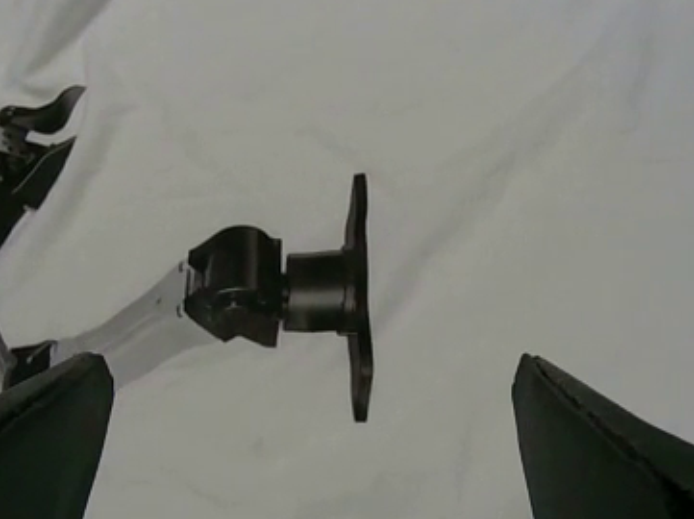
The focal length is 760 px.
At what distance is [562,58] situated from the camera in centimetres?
34.7

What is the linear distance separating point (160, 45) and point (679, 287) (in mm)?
301

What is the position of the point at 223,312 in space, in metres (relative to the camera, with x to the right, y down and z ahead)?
(-0.061, 0.026, 0.373)

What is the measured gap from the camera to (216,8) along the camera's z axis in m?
0.422

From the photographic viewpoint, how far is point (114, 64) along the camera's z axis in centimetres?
43.7

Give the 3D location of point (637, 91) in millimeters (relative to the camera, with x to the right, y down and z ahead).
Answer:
(127, -73, 331)

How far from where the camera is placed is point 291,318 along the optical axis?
360 mm

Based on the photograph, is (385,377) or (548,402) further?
(385,377)

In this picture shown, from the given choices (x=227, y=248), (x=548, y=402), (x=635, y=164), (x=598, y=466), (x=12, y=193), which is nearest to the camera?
(x=598, y=466)

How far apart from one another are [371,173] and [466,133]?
48mm

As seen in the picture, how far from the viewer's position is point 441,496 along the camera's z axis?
1.038 ft

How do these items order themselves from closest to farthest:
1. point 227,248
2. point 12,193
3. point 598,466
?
point 598,466 < point 227,248 < point 12,193

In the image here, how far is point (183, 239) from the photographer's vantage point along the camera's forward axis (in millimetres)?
391

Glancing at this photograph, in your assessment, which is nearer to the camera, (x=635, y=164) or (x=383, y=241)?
(x=635, y=164)

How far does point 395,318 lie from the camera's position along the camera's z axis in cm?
34.3

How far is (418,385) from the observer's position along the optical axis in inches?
13.06

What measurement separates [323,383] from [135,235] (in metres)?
0.136

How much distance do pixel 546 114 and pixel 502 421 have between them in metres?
0.139

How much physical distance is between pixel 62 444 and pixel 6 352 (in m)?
0.321

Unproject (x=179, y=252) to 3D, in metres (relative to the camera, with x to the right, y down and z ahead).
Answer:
(-0.087, -0.003, 0.390)

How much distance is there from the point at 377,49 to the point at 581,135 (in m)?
0.111

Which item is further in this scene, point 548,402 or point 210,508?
point 210,508

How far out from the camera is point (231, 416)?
14.08 inches
